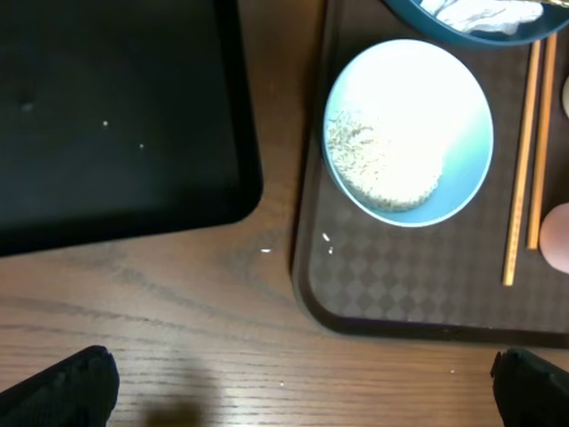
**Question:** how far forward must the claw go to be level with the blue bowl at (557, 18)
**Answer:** 25.1 cm

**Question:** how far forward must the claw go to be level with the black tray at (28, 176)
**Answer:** 16.8 cm

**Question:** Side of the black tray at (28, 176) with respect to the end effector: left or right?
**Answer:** Left

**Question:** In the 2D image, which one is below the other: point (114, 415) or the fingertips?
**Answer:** Point (114, 415)

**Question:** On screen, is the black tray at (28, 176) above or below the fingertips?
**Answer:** Above

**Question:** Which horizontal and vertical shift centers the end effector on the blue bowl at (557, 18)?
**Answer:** Right 17.9 cm; up 7.8 cm

